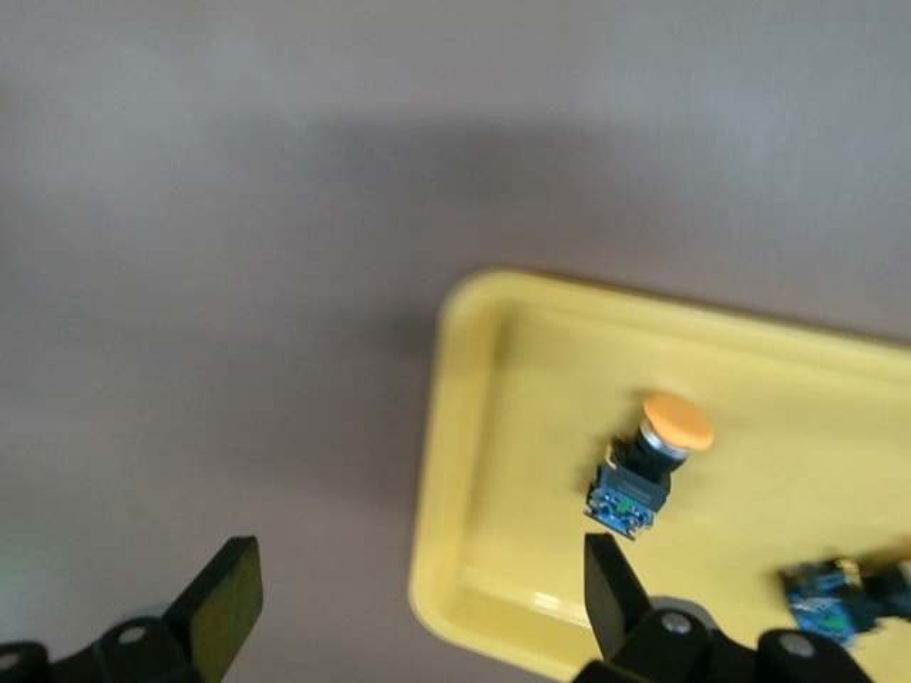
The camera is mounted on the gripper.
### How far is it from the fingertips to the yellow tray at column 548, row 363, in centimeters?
17.1

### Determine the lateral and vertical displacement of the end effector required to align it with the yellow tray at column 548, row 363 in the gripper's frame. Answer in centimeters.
right by 6.4, up by 3.0

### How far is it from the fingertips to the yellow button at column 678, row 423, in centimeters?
17.9

